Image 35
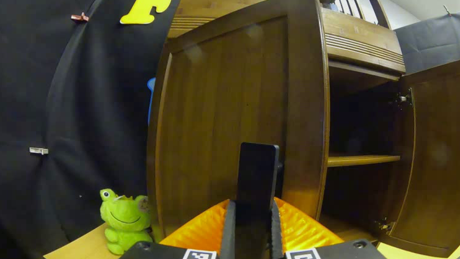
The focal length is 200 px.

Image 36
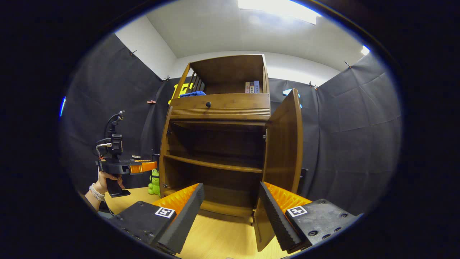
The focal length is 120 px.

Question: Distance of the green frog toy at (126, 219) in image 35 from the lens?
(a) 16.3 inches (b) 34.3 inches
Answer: a

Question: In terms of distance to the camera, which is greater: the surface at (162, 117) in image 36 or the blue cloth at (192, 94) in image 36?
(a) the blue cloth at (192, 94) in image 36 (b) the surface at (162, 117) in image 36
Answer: b

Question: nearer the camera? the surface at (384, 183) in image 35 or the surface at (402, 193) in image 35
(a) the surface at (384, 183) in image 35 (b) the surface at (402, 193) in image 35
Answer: b

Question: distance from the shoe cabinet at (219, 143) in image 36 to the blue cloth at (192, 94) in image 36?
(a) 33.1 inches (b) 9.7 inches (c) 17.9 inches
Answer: c

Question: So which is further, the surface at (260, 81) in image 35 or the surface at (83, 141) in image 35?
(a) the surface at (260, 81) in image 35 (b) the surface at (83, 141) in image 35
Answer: b

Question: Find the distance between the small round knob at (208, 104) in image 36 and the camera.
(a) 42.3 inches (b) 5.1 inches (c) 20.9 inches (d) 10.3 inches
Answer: c

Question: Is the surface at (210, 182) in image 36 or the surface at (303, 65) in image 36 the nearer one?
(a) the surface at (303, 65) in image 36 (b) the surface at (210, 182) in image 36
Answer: b

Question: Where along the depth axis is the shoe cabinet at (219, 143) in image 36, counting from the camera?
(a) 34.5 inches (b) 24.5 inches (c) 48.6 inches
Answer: a

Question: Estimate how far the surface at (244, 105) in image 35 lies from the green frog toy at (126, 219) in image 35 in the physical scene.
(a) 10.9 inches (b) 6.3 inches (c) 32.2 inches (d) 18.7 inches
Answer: d

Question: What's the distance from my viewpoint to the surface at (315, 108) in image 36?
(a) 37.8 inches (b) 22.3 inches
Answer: a

